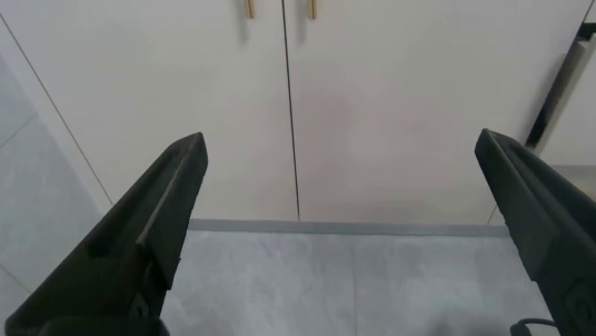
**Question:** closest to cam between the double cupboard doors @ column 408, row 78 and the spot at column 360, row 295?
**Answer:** The double cupboard doors @ column 408, row 78

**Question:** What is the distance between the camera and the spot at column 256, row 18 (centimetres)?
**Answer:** 47.1 centimetres

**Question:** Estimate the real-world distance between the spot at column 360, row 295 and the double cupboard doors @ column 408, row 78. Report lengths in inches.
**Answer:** 19.0 inches

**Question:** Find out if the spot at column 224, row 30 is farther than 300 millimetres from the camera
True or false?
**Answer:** True

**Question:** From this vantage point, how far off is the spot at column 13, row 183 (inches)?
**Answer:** 23.5 inches

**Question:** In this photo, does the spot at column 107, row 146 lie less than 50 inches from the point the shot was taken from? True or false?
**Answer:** True

